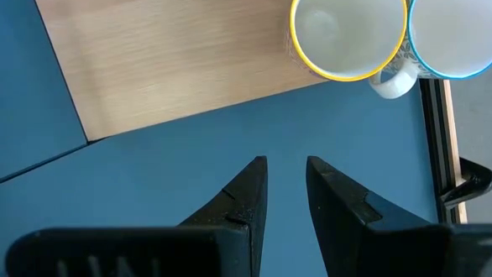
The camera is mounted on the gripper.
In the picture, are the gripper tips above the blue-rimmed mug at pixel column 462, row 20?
no
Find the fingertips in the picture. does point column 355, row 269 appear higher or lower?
lower
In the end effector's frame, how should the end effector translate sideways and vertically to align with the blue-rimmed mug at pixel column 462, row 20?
right: 14.0 centimeters, up: 5.8 centimeters
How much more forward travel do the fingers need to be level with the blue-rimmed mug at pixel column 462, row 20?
about 12.8 centimeters
